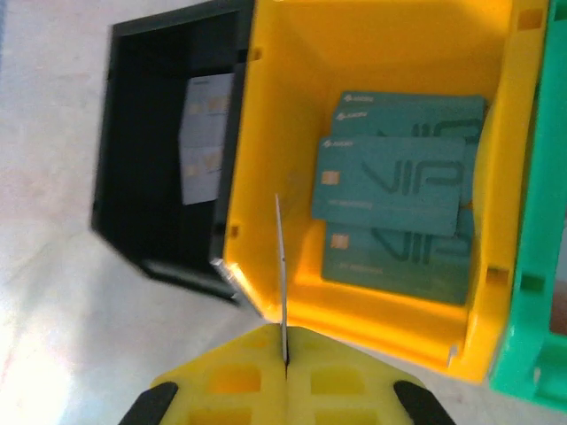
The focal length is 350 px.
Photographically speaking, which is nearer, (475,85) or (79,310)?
(475,85)

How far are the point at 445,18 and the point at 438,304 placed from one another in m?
0.145

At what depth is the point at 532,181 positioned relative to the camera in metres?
0.113

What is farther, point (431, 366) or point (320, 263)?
point (320, 263)

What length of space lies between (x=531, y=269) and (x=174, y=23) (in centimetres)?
21.2

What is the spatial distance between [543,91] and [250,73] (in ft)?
0.397

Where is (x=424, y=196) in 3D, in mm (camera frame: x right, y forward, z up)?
(81, 194, 10)

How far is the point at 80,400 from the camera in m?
0.370

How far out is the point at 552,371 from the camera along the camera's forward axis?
0.136 metres

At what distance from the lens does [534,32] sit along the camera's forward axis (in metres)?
0.116

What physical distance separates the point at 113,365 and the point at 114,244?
166 millimetres

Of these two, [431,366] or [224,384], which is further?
[431,366]

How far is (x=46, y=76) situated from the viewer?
0.426 metres

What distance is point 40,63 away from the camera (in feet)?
1.425

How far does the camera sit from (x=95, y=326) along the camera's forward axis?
1.183 ft

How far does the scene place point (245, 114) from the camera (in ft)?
0.569

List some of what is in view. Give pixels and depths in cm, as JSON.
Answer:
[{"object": "yellow tray", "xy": [372, 44], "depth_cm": 18.5}]

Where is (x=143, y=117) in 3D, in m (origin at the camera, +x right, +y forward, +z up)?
(-0.100, 0.254, 0.071)
